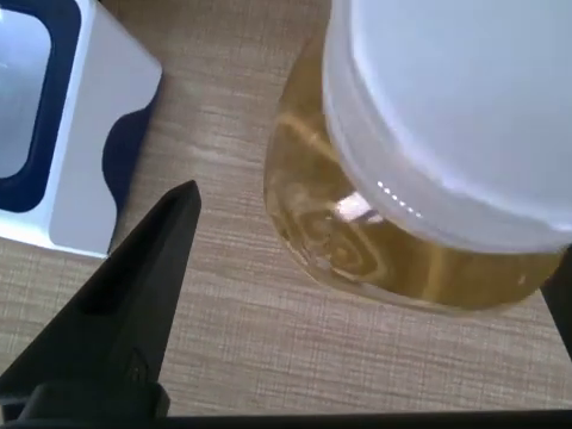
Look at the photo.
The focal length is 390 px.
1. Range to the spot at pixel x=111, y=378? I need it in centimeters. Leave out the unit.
7.1
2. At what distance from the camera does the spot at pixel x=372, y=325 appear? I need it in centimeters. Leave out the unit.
19.8
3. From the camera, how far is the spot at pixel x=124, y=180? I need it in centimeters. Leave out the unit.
21.2
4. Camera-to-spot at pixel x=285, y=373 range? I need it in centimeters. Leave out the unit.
19.9
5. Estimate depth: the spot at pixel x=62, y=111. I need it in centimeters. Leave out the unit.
16.4
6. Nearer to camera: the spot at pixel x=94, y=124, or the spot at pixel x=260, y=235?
spot at pixel x=94, y=124
